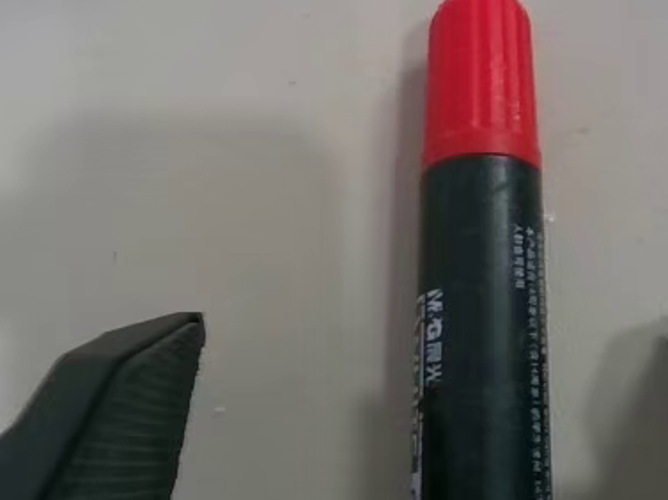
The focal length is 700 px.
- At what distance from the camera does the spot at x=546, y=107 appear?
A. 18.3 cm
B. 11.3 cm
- B
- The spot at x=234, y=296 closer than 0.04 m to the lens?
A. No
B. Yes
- A
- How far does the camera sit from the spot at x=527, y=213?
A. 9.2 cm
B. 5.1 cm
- A
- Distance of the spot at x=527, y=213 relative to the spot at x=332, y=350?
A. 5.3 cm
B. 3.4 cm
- B
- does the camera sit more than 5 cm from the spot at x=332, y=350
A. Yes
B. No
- A
